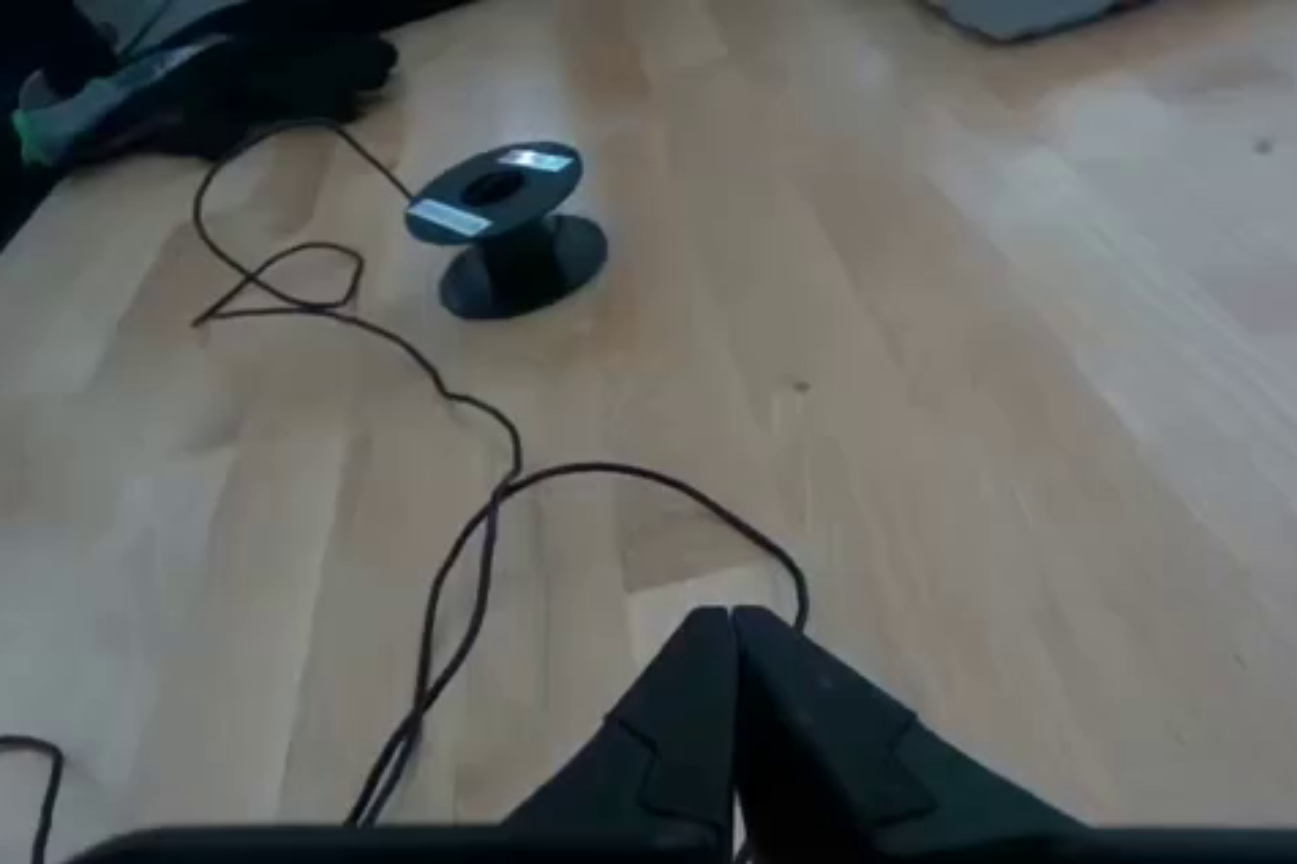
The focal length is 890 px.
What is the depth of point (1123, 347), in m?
0.242
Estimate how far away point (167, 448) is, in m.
0.316
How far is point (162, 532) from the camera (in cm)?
28.3
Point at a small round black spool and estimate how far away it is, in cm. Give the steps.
Position in the image: (535, 254)
Edge pixels: (476, 155), (546, 306)
Size in the image = √((546 - 476)² + (306 - 155)²) = 166 px
Physical size ≈ 6.3 cm
Depth = focal length · physical size / size in the image = 890 · 6.3 / 166 = 33.8 cm
